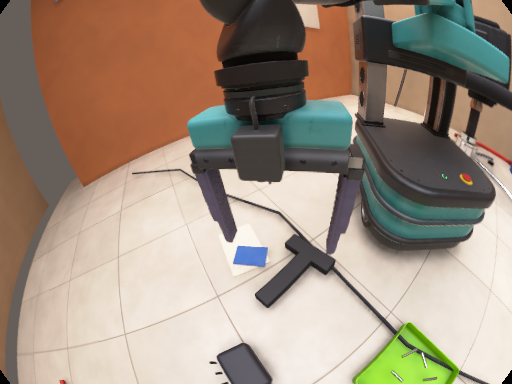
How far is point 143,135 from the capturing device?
53.30 inches

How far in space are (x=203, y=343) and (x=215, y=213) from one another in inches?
15.38

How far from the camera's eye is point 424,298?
0.318 meters

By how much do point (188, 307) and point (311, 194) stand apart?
607mm

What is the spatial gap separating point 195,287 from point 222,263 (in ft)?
0.377

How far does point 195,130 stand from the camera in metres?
0.141

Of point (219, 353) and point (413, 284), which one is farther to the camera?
point (413, 284)

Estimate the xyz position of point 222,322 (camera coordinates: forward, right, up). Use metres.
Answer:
(0.401, -0.087, -0.339)

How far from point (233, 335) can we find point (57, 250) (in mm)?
1167

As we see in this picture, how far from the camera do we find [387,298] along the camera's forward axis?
364mm

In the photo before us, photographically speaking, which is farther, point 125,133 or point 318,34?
point 318,34

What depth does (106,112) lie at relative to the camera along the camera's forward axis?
107.8 cm

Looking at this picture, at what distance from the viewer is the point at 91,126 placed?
1.050 m

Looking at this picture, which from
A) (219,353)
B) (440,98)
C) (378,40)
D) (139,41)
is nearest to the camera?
(219,353)

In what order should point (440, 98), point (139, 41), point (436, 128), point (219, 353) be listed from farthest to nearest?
point (139, 41) > point (436, 128) > point (440, 98) > point (219, 353)

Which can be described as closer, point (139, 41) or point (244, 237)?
point (244, 237)

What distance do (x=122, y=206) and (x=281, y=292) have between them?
3.107ft

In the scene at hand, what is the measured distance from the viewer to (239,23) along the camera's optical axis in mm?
77

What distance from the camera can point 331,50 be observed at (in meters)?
1.807

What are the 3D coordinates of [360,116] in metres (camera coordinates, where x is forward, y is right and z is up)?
(0.626, 0.416, 0.300)

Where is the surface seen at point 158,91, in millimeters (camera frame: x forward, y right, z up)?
(1240, -797, 822)

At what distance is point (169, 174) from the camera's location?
1.060 meters

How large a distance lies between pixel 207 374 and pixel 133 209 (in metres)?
0.834
